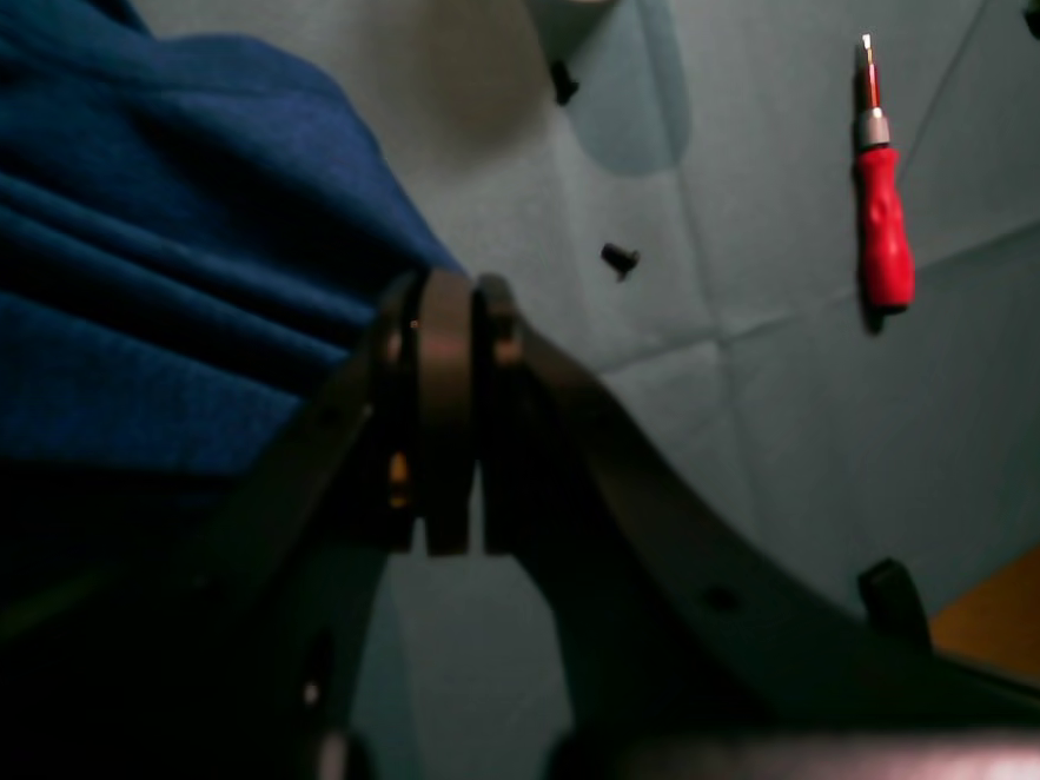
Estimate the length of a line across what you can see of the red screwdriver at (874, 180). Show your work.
Actual size ≈ 13.4 cm
Edge pixels: (857, 63), (893, 310)
Apparent size = √((893 − 857)² + (310 − 63)²) = 250 px
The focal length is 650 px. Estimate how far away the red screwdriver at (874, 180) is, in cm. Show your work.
Distance from the camera = focal length × actual size ÷ apparent size = 650 × 13.4 ÷ 250 = 34.8 cm
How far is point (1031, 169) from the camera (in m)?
0.40
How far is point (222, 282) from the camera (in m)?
0.18
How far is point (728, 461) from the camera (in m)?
0.28
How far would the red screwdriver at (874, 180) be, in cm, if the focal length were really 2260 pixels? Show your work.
Distance from the camera = focal length × actual size ÷ apparent size = 2260 × 13.4 ÷ 250 = 121.1 cm
